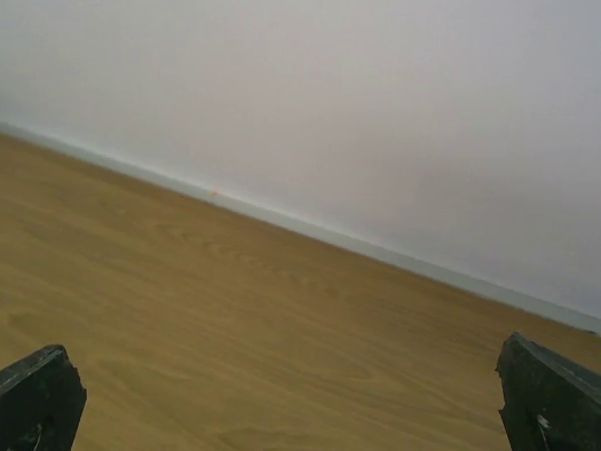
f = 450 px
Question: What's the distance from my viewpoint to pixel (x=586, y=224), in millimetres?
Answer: Approximately 422 mm.

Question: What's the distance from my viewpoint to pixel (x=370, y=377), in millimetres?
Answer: Approximately 425 mm.

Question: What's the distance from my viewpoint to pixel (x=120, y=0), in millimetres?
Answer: Approximately 442 mm.

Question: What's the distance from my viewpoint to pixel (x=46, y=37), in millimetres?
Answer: Approximately 516 mm.

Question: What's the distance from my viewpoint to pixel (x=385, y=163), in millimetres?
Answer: Approximately 460 mm.

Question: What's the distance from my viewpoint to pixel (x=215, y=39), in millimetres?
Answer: Approximately 432 mm.

